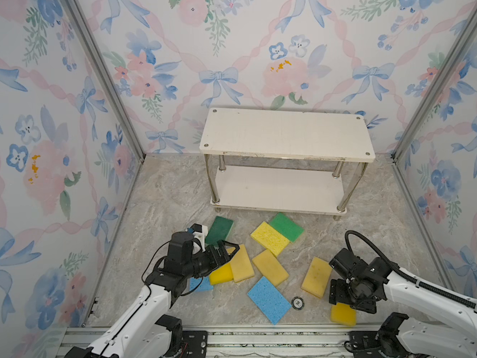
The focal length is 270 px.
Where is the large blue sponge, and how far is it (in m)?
(270, 301), 0.810 m
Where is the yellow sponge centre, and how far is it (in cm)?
(265, 262), 90.0 cm
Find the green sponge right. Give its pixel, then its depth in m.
(292, 231), 0.965 m
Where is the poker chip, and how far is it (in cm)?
(297, 303), 83.0 cm
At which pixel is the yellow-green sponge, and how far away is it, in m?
(271, 239), 0.947 m
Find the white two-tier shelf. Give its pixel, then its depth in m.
(252, 159), 1.219 m
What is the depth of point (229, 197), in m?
1.000
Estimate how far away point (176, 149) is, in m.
1.242
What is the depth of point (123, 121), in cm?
108.1
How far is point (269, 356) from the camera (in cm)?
74.1
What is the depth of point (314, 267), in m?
0.887
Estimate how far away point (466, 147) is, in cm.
87.3
